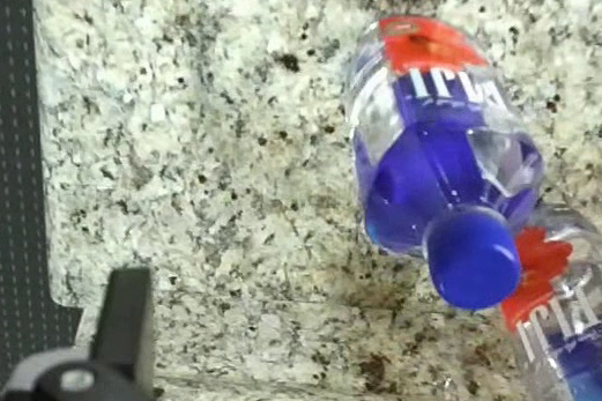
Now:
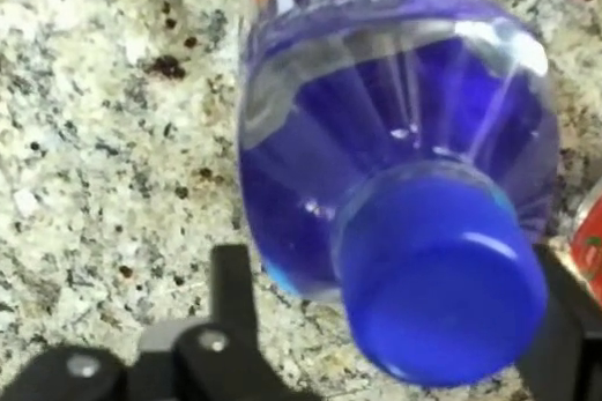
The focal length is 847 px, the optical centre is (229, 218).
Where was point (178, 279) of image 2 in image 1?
[234, 195]
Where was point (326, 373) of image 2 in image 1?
[301, 285]
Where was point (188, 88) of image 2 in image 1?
[296, 79]
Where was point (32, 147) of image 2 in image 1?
[179, 80]
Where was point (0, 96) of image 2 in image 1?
[173, 41]
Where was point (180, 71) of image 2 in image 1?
[296, 67]
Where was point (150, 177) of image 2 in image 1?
[246, 125]
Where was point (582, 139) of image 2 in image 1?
hidden
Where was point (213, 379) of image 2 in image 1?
on the gripper
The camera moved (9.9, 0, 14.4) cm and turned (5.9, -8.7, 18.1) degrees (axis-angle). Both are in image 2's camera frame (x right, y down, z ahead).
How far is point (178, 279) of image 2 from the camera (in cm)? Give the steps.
Match in image 1: (234, 195)
Lens distortion: small
Without the rotation = (234, 195) rotated by (-5.9, 8.7, -18.1) degrees = (368, 260)
Shift in x = 368 - 178 = 190 px
Pixels from centre = 368 - 229 = 139 px
Depth = (focal length * move right - pixels from centre * move ahead) / shift = (847 * 9.9 - 139 * 14.4) / 190 = (8385.3 - 2001.6) / 190 = 6383.7 / 190 = 33.6 cm
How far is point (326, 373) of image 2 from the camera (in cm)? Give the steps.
Match in image 1: (301, 285)
Lens distortion: small
Without the rotation = (301, 285) rotated by (-5.9, 8.7, -18.1) degrees = (465, 328)
Shift in x = 465 - 326 = 139 px
Pixels from centre = 465 - 229 = 236 px
Depth = (focal length * move right - pixels from centre * move ahead) / shift = (847 * 9.9 - 236 * 14.4) / 139 = (8385.3 - 3398.4) / 139 = 4986.9 / 139 = 35.9 cm
